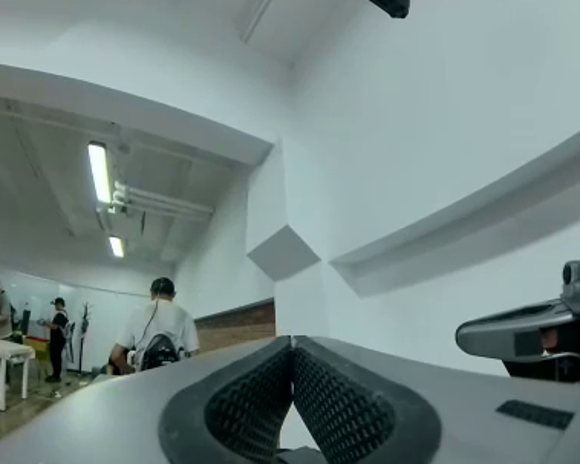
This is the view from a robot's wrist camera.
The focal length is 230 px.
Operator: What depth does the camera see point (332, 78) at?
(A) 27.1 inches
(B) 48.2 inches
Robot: B
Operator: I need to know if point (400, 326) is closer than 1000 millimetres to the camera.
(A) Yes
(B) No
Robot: A
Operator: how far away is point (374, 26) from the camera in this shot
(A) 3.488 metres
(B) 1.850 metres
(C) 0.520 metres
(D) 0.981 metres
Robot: D
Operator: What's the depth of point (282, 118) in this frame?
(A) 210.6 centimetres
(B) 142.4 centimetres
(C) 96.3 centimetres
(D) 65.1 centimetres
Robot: B
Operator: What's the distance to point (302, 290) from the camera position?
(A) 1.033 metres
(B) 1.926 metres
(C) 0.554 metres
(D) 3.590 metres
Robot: A
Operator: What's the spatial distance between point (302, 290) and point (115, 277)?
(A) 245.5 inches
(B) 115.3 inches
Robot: A
